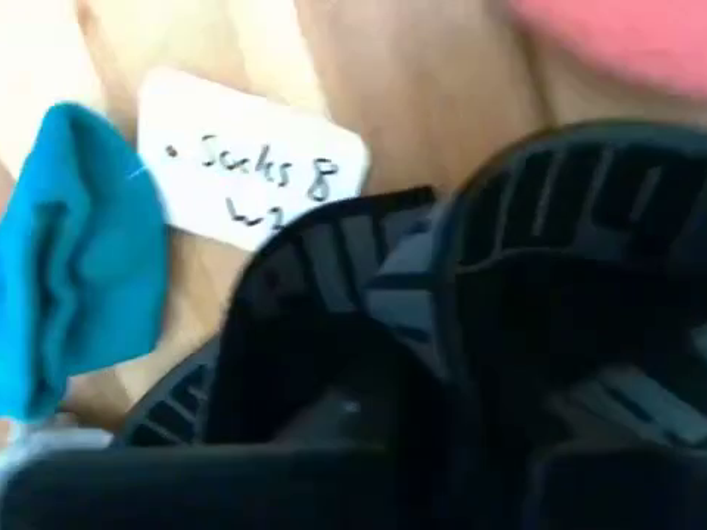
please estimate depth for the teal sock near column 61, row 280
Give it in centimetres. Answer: 13.0
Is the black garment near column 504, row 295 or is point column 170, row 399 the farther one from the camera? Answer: point column 170, row 399
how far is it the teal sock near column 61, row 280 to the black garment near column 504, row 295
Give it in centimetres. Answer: 11.3
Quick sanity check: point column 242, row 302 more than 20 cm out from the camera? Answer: No
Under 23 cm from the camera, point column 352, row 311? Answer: Yes
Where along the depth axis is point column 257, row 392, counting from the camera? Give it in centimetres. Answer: 10.2
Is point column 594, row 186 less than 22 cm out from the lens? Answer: Yes
